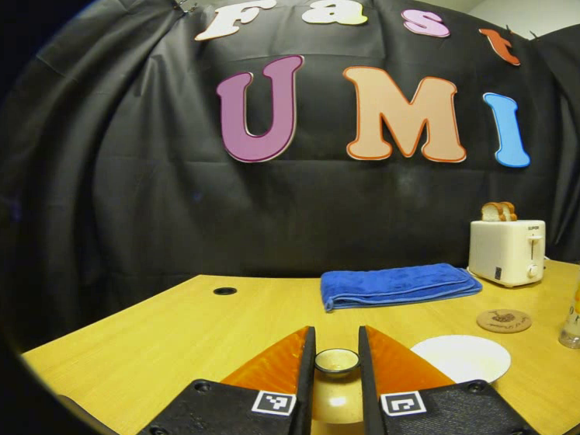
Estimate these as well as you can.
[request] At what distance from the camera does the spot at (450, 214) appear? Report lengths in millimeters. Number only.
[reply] 576
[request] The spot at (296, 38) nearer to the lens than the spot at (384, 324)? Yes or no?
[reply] No.
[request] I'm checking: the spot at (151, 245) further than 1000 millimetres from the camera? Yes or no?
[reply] No.
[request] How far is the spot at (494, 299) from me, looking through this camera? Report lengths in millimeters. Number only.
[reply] 336
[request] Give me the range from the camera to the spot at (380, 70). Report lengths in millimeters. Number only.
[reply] 579
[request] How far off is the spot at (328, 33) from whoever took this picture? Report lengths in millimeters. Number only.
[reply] 608
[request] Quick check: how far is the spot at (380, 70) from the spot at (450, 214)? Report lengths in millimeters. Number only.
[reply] 526
